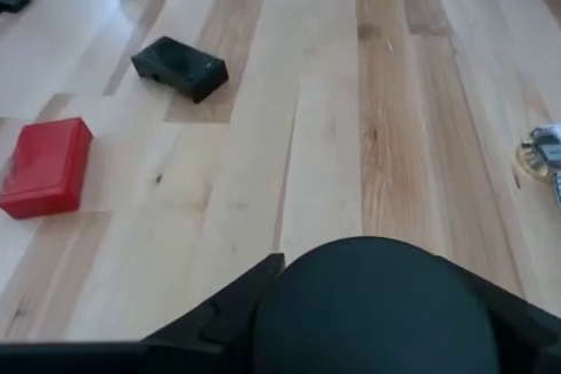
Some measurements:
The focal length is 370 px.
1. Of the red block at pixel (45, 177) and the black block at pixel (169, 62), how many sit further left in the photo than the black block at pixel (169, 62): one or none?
one
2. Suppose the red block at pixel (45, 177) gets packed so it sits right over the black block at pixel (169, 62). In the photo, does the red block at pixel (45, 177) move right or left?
right
